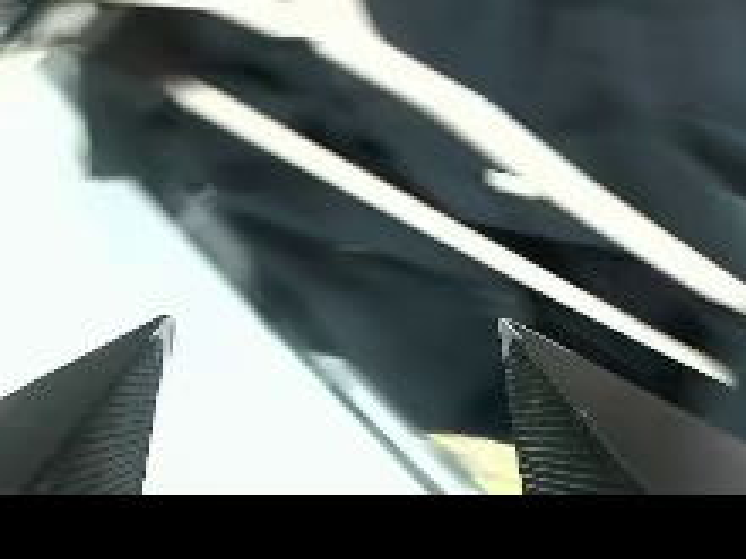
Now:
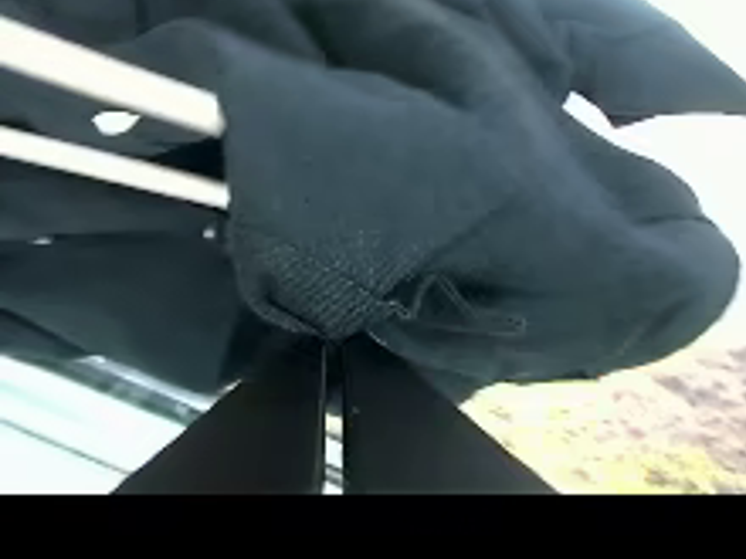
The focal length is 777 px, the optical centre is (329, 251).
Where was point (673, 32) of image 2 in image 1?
out of view
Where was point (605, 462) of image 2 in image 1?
out of view
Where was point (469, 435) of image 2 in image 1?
on the gripper
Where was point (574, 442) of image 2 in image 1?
out of view
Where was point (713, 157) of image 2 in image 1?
out of view
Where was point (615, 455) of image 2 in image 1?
out of view
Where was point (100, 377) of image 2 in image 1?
[323, 373]
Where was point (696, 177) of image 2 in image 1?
out of view
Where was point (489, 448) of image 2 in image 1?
on the gripper
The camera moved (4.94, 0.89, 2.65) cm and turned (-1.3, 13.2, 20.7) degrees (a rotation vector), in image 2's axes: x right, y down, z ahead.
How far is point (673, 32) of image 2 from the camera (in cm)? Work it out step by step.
Same point in image 1: out of view, so can't triangulate
Estimated depth ~ 40.9 cm
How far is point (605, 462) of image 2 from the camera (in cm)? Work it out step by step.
Same point in image 1: out of view, so can't triangulate
Estimated depth ~ 53.5 cm
